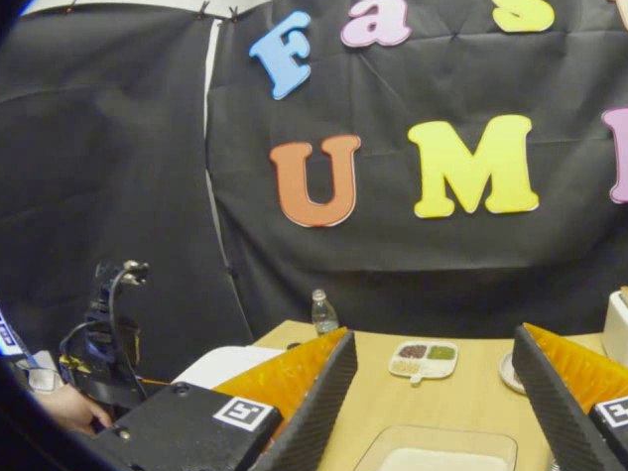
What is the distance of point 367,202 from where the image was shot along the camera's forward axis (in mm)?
942

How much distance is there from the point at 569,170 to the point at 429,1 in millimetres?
751

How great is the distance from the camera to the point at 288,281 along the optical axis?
1.108m

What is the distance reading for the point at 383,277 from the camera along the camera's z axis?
965 millimetres

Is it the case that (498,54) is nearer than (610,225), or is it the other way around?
(610,225)

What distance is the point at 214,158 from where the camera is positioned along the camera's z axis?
1045 millimetres

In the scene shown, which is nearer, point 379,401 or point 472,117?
point 379,401

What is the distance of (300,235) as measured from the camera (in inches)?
41.05

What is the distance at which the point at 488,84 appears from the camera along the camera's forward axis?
697mm

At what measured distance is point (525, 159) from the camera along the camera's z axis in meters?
0.692

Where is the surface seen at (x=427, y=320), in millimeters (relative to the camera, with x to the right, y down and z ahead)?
(337, 311, 926)

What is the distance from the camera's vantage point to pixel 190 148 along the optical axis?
100.9cm

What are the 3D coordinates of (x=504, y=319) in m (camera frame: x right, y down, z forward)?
(0.538, 0.302, 0.792)

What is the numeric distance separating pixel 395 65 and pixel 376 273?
0.725 meters

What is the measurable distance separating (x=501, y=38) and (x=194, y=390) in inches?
40.89

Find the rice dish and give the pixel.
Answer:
(439,466)

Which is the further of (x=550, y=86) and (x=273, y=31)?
(x=273, y=31)

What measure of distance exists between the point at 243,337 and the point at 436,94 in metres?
1.245
